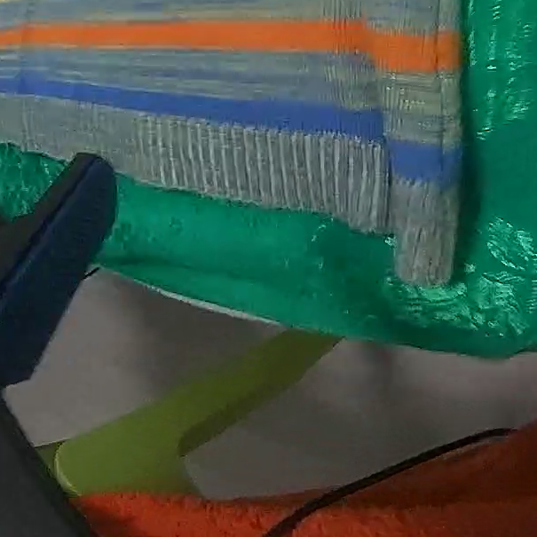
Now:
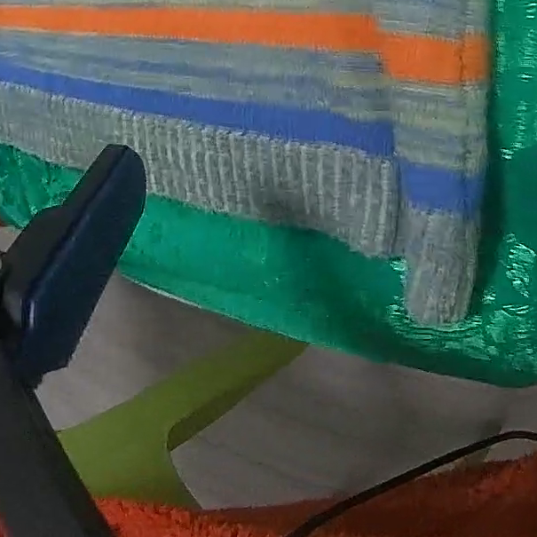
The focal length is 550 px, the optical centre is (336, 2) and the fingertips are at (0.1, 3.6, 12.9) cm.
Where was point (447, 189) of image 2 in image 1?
[427, 164]
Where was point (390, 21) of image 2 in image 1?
[379, 25]
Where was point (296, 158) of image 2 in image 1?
[301, 147]
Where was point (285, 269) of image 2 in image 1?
[292, 251]
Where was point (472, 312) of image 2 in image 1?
[456, 279]
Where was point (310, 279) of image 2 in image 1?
[313, 259]
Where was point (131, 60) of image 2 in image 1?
[155, 69]
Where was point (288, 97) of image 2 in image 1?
[293, 94]
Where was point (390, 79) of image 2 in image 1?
[380, 74]
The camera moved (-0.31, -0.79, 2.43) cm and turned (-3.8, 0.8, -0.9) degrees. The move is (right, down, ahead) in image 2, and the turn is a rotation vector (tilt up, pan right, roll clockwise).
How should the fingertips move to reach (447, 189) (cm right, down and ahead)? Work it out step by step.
In image 1: (427, 164)
Lens distortion: significant, but it mostly cancels in the depth
Corrected for the turn = (427, 164) rotated by (3.8, -0.8, 0.9) degrees = (415, 126)
Shift in y = 126 − 189 = -63 px
Pixels from centre = 126 − 2 = 124 px
Depth = (focal length × move down − pixels from centre × move ahead) ÷ shift = (550 × (-0.79) − 124 × 2.43) ÷ (-63) = (-434.5 − 301.32) ÷ (-63) = -735.82 ÷ (-63) = 11.7 cm
Right of the camera ≈ 2.5 cm
Down from the camera ≈ 4.2 cm
Offset = (right, down, depth) − fingertips = (2.5, 4.2, 11.7) − (0.1, 3.6, 12.9) = (2.4, 0.6, -1.2) cm
Between the fingers? maybe
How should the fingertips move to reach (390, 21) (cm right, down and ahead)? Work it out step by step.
In image 1: (379, 25)
Lens distortion: small
Corrected for the turn = (379, 25) rotated by (3.8, -0.8, 0.9) degrees = (371, -11)
Shift in y = -11 − 21 = -32 px
Pixels from centre = -11 − 2 = -13 px
Depth = (focal length × move down − pixels from centre × move ahead) ÷ shift = (550 × (-0.79) − (-13) × 2.43) ÷ (-32) = (-434.5 − (-31.59)) ÷ (-32) = -402.91 ÷ (-32) = 12.6 cm
Right of the camera = (x − centre x) × depth ÷ focal length = (390 − 336) × 12.6 ÷ 550 = 1.2 cm
Down from the camera = (y − centre y) × depth ÷ focal length = (21 − 2) × 12.6 ÷ 550 = 0.4 cm
Offset = (right, down, depth) − fingertips = (1.2, 0.4, 12.6) − (0.1, 3.6, 12.9) = (1.1, -3.2, -0.3) cm
Between the fingers? no
